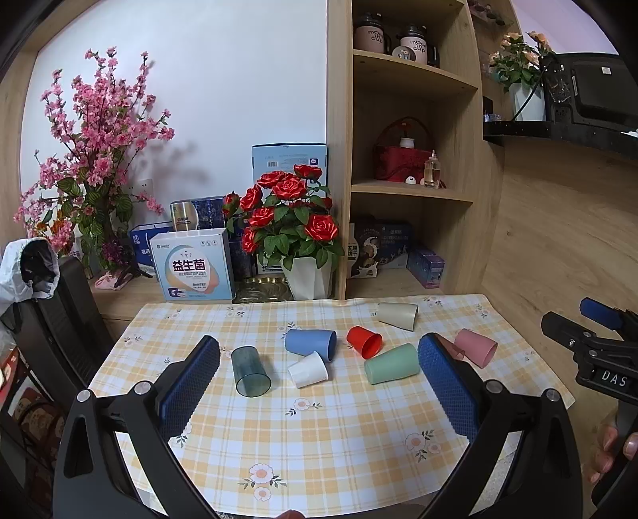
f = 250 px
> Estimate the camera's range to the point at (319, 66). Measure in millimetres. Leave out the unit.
744
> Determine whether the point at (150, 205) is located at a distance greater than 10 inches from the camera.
yes
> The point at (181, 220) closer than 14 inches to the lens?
no
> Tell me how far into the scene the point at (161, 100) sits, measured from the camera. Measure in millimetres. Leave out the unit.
720
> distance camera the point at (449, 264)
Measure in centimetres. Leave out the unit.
81.4
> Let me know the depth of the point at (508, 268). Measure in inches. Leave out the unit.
24.9
